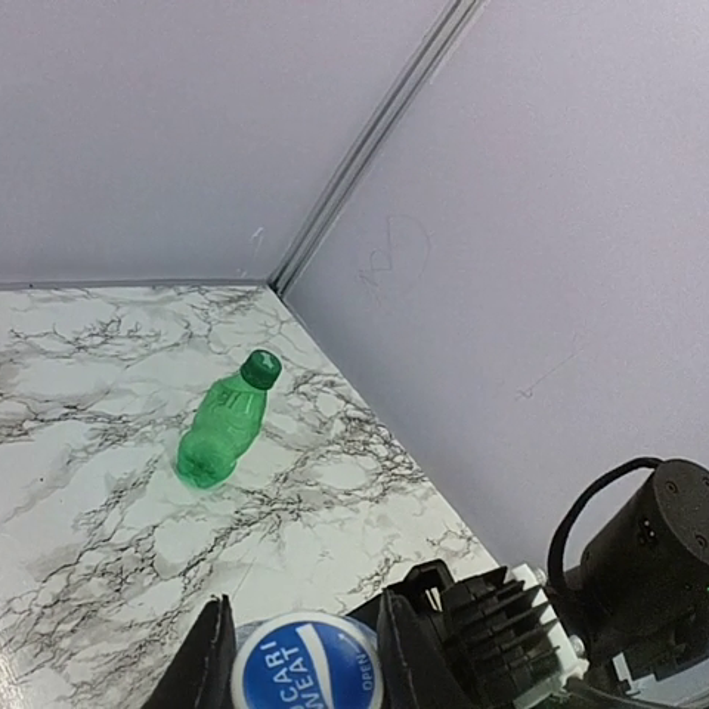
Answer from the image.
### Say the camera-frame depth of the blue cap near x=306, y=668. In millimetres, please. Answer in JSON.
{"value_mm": 81}

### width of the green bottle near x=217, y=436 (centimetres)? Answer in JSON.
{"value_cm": 5.7}

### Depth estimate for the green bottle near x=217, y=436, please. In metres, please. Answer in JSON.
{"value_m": 0.446}

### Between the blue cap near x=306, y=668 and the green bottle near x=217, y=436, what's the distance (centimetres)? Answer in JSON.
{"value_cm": 37.3}

